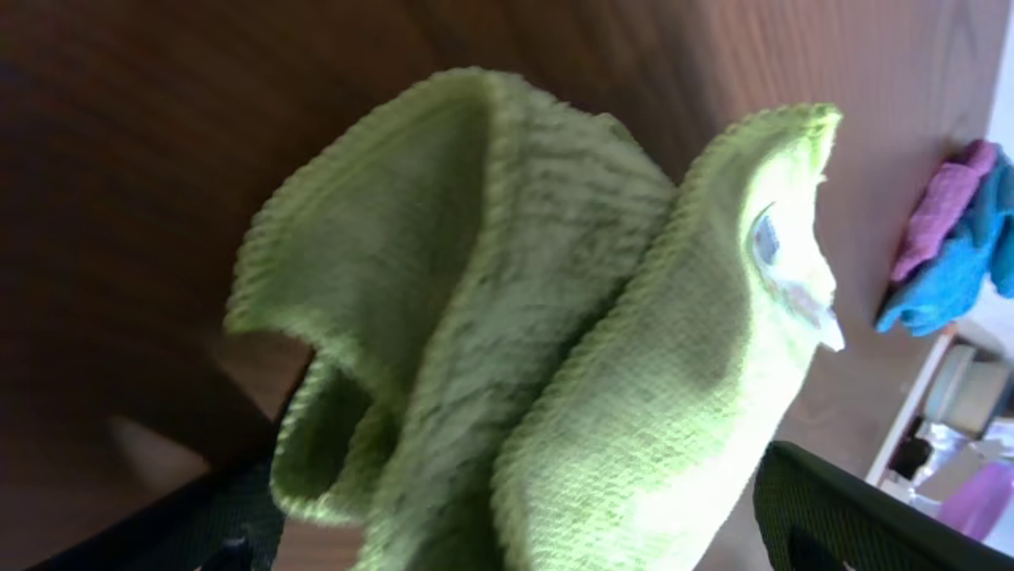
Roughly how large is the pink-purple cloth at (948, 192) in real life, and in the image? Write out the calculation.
Actual size ≈ 13.2 cm
Edges: (893, 280), (982, 141)
Size in pixels = √((982 − 893)² + (280 − 141)²) = 165 px
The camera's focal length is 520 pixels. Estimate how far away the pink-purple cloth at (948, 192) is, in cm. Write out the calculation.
Distance = focal length × actual size / size in pixels = 520 × 13.2 / 165 = 41.6 cm
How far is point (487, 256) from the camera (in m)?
0.07
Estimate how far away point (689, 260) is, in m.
0.09
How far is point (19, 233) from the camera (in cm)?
6.1
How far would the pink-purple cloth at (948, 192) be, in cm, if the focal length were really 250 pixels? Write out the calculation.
Distance = focal length × actual size / size in pixels = 250 × 13.2 / 165 = 20.0 cm
